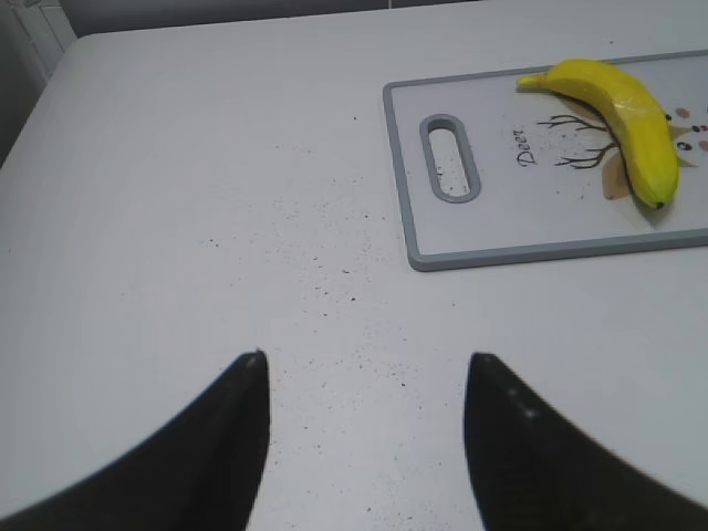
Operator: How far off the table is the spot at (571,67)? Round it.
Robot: About 3 centimetres
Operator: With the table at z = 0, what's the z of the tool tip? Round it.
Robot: About 21 centimetres
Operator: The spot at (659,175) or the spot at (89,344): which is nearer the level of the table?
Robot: The spot at (89,344)
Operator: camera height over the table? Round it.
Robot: About 33 centimetres
